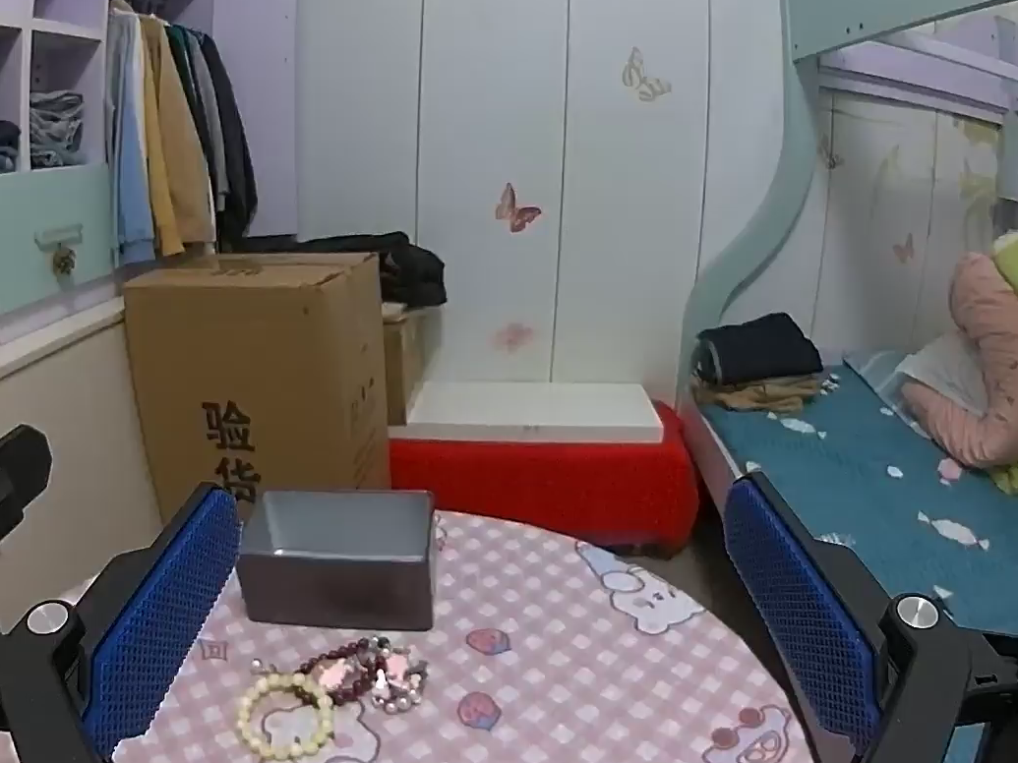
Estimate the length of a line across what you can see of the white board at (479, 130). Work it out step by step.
Physical size ~ 39.4 cm
Edge pixels: (420, 129), (561, 133)
Size in pixels = sqrt((561 - 420)**2 + (133 - 129)**2) = 141 px
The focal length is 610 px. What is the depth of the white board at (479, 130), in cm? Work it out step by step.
Depth = focal length * physical size / size in pixels = 610 * 39.4 / 141 = 170.5 cm
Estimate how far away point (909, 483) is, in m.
1.041
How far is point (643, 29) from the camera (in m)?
1.512
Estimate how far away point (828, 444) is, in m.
1.241
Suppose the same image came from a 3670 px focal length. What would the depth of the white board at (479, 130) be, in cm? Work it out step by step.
Depth = focal length * physical size / size in pixels = 3670 * 39.4 / 141 = 1025.5 cm
